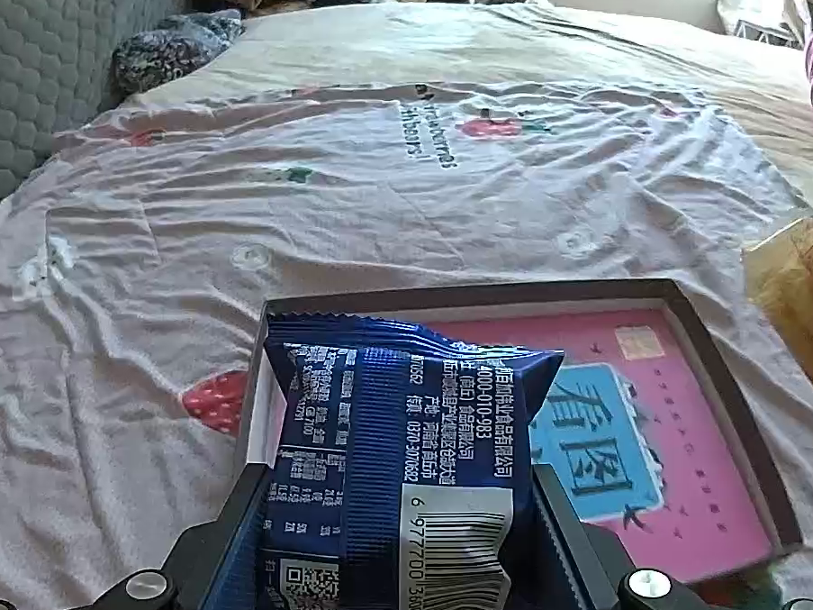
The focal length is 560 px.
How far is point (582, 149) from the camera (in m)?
0.59
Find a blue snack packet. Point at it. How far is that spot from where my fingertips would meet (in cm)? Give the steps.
Where the fingertips would meet: pixel (402, 478), depth: about 13.1 cm
Blue snack packet: pixel (400, 494), depth: about 10.4 cm
Forward = object depth - fingertip depth = 10.4 - 13.1 = -2.7 cm
Right of the fingertips: about 0.0 cm
Down from the fingertips: about -0.4 cm
Distance = sqrt(forward^2 + right^2 + down^2) = sqrt((-2.7)^2 + 0.0^2 + (-0.4)^2) = 2.7 cm
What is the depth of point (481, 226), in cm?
48.0
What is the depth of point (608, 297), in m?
0.40
